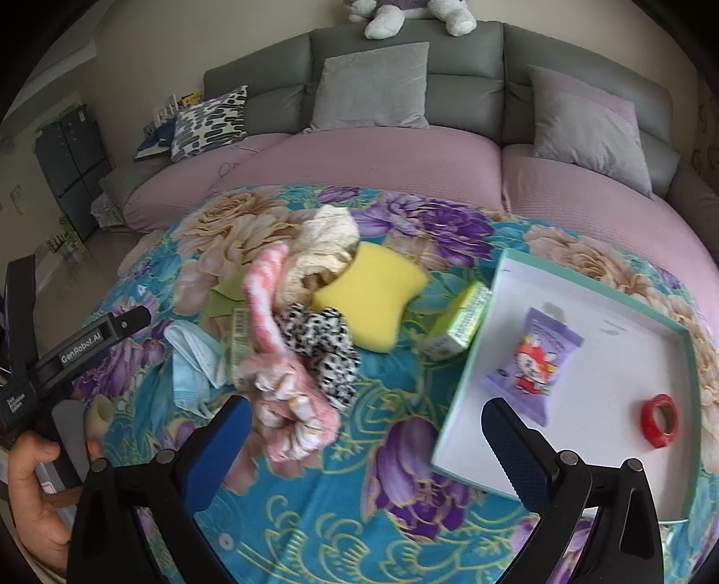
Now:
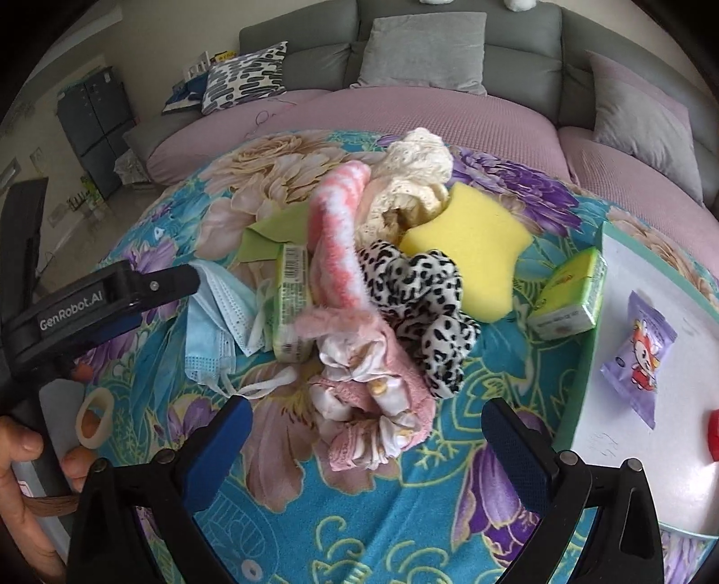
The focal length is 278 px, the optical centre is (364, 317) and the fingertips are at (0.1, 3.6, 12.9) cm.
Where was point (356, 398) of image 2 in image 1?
[283, 411]
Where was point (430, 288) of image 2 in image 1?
[320, 336]
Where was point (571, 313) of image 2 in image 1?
[443, 340]
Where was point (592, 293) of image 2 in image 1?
[463, 321]
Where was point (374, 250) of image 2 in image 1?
[286, 312]
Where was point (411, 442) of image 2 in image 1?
[325, 440]
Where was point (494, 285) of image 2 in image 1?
[382, 324]
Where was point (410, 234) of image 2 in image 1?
[317, 294]
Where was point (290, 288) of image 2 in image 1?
[239, 341]
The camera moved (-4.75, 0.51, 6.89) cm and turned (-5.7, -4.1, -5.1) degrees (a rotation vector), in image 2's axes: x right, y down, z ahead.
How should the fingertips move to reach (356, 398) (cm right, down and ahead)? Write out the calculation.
In image 1: (283, 411)
Lens distortion: too large to triangulate
Estimated depth ≈ 13.3 cm
Right of the camera = (x − centre x) × depth ÷ focal length = (356 − 364) × 13.3 ÷ 278 = -0.4 cm
Down from the camera = (y − centre y) × depth ÷ focal length = (398 − 317) × 13.3 ÷ 278 = 3.9 cm
From the fingertips = (right, down, depth) − fingertips = (-0.4, 3.9, 13.3) − (0.1, 3.6, 12.9) = (-0.5, 0.3, 0.4) cm
Between the fingers? yes
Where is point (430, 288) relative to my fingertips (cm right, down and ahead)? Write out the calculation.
In image 1: (320, 336)
Lens distortion: small
Without the rotation = (320, 336) rotated by (5.7, 4.1, 5.1) degrees = (340, 305)
Shift in x = 340 − 430 = -90 px
Pixels from centre = 340 − 364 = -24 px
Depth = (focal length × move right − pixels from centre × move ahead) ÷ shift = (278 × (-4.75) − (-24) × 6.89) ÷ (-90) = (-1320.5 − (-165.36)) ÷ (-90) = -1155.14 ÷ (-90) = 12.8 cm
Right of the camera = (x − centre x) × depth ÷ focal length = (430 − 364) × 12.8 ÷ 278 = 3.0 cm
Down from the camera = (y − centre y) × depth ÷ focal length = (288 − 317) × 12.8 ÷ 278 = -1.3 cm
From the fingertips = (right, down, depth) − fingertips = (3.0, -1.3, 12.8) − (0.1, 3.6, 12.9) = (2.9, -4.9, -0.1) cm
Between the fingers? no
